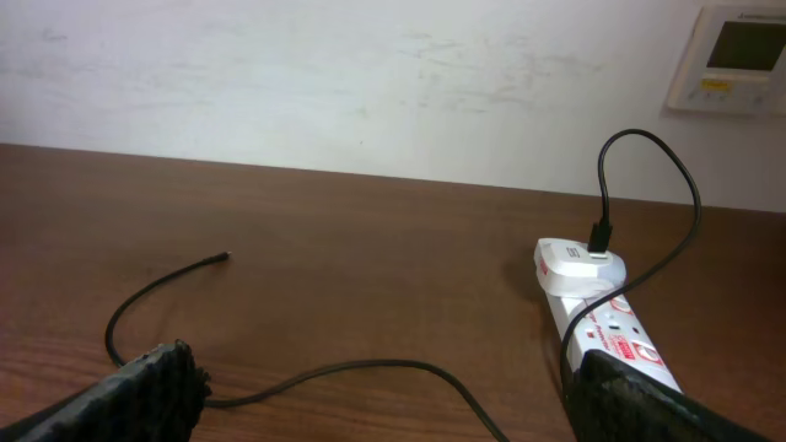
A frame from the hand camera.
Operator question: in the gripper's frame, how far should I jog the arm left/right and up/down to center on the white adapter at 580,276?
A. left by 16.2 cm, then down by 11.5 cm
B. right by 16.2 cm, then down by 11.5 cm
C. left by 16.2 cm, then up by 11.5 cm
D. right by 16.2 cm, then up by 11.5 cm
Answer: B. right by 16.2 cm, then down by 11.5 cm
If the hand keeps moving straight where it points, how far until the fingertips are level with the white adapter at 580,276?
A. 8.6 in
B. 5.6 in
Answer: A. 8.6 in
